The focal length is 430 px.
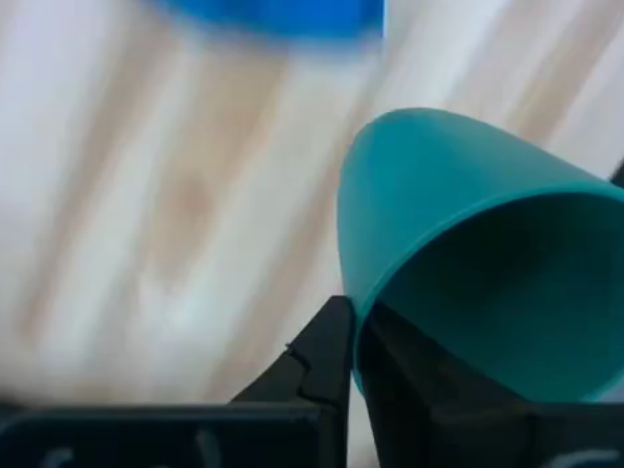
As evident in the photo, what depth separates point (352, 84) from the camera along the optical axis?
0.254 meters

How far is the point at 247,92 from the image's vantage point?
245 mm

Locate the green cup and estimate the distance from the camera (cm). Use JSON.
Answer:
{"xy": [511, 277], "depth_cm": 14.3}

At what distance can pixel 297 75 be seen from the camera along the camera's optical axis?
0.810 ft

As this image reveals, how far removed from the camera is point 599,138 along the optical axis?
0.977 feet

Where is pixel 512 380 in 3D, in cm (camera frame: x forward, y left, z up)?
(12.7, -6.0, -4.4)

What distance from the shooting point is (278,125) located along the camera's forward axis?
0.255m

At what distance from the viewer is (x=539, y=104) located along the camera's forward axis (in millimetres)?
281

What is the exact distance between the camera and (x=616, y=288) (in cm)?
11.5

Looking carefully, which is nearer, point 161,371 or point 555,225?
point 555,225

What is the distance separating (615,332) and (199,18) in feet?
0.696

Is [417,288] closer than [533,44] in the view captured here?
Yes

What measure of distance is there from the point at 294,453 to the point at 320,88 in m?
0.239

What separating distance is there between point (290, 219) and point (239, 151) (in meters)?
0.053

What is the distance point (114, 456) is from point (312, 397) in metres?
0.029

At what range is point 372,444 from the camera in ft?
1.179

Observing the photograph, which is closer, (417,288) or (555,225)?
(555,225)

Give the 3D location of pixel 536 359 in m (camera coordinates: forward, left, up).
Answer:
(0.128, -0.067, -0.037)
